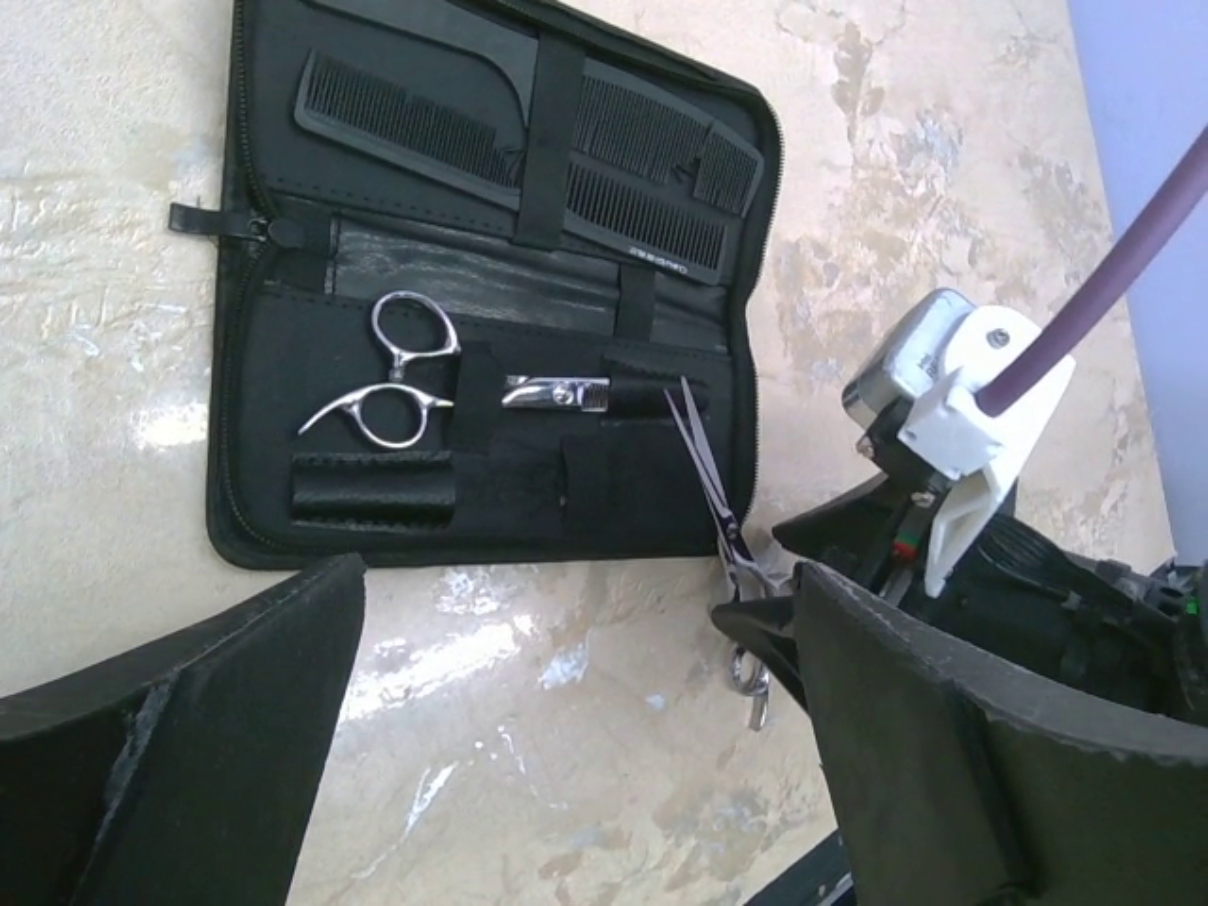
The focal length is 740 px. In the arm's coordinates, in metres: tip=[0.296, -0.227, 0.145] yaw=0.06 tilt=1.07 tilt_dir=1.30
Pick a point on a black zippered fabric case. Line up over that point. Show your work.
Black zippered fabric case: pixel (514, 161)
Spot straight below the gripper: (402, 571)
Offset right in the image ≈ 0.029 m
Offset up in the image ≈ 0.153 m
Image right, in the arm's axes = (cos(yaw), sin(yaw)) = (cos(0.06), sin(0.06)) = (0.998, 0.060)
Image up, in the arm's axes = (-sin(yaw), cos(yaw)) = (-0.060, 0.998)
Move = offset right · image right + offset up · image up = 0.029 · (0.998, 0.060) + 0.153 · (-0.060, 0.998) = (0.020, 0.154) m
Target = tip + move = (0.296, -0.227) + (0.020, 0.154) = (0.316, -0.073) m
Distance to move = √(0.020² + 0.154²) = 0.155 m
Already lined up (within 0.02 m)? 0.155 ≥ 0.02, so no
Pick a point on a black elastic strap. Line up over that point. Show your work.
Black elastic strap: pixel (559, 57)
Spot straight below the gripper: (402, 571)
Offset right in the image ≈ 0.041 m
Offset up in the image ≈ 0.192 m
Image right, in the arm's axes = (cos(yaw), sin(yaw)) = (cos(0.06), sin(0.06)) = (0.998, 0.060)
Image up, in the arm's axes = (-sin(yaw), cos(yaw)) = (-0.060, 0.998)
Move = offset right · image right + offset up · image up = 0.041 · (0.998, 0.060) + 0.192 · (-0.060, 0.998) = (0.029, 0.194) m
Target = tip + move = (0.296, -0.227) + (0.029, 0.194) = (0.325, -0.033) m
Distance to move = √(0.029² + 0.194²) = 0.196 m
Already lined up (within 0.02 m)? 0.196 ≥ 0.02, so no
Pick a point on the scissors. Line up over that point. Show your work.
Scissors: pixel (744, 574)
Spot straight below the gripper: (402, 571)
Offset right in the image ≈ 0.151 m
Offset up in the image ≈ -0.002 m
Image right, in the arm's axes = (cos(yaw), sin(yaw)) = (cos(0.06), sin(0.06)) = (0.998, 0.060)
Image up, in the arm's axes = (-sin(yaw), cos(yaw)) = (-0.060, 0.998)
Move = offset right · image right + offset up · image up = 0.151 · (0.998, 0.060) + (-0.002) · (-0.060, 0.998) = (0.151, 0.007) m
Target = tip + move = (0.296, -0.227) + (0.151, 0.007) = (0.447, -0.220) m
Distance to move = √(0.151² + 0.007²) = 0.151 m
Already lined up (within 0.02 m)? 0.151 ≥ 0.02, so no
